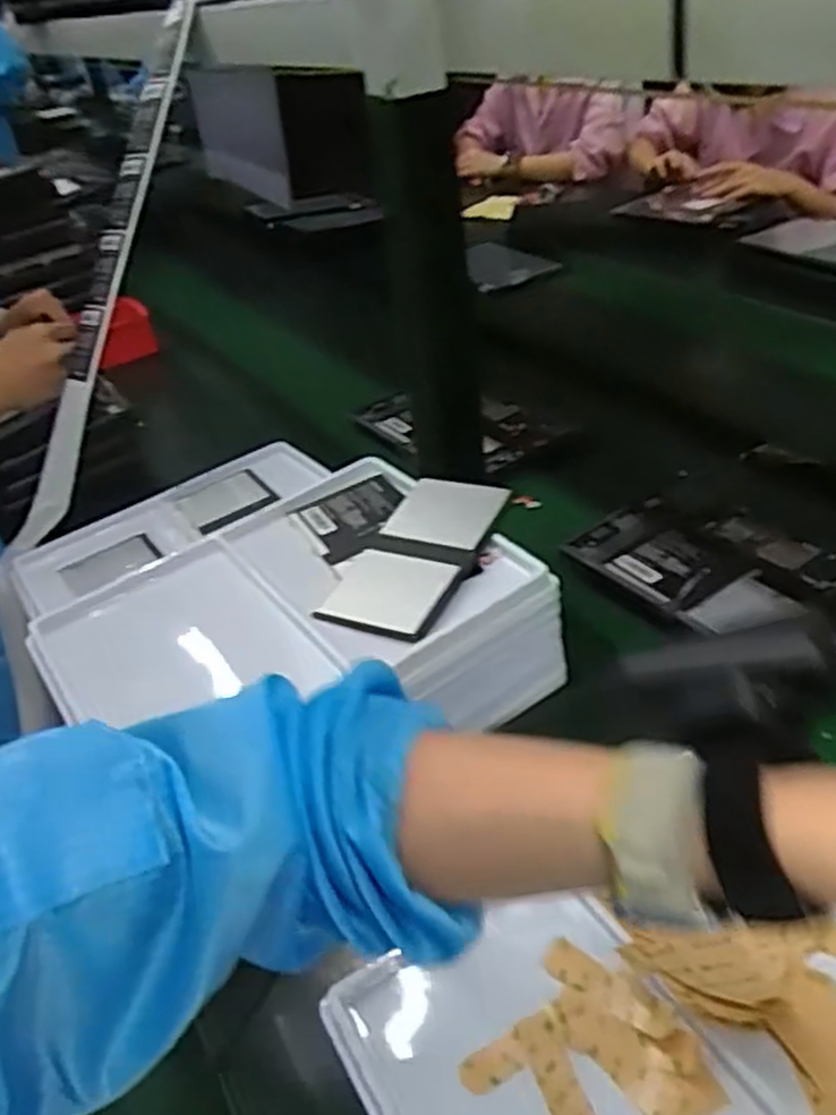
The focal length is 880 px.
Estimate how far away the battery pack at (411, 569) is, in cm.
67.2
